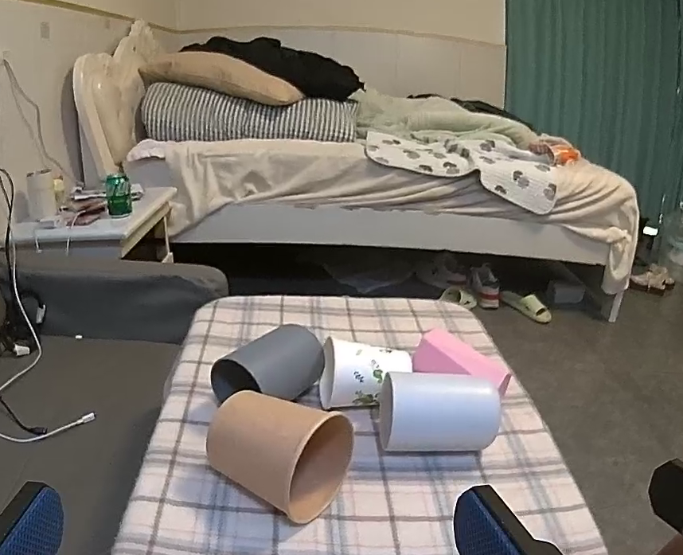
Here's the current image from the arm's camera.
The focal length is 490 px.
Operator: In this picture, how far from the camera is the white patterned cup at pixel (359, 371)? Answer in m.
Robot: 0.454 meters
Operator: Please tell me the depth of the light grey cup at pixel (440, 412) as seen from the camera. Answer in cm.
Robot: 39.8 centimeters
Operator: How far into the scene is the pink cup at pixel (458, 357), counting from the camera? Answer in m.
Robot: 0.482 meters
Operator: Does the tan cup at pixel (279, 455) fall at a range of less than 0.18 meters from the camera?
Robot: no
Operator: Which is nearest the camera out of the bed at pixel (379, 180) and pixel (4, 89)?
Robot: pixel (4, 89)
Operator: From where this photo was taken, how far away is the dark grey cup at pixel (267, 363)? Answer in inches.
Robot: 17.3 inches
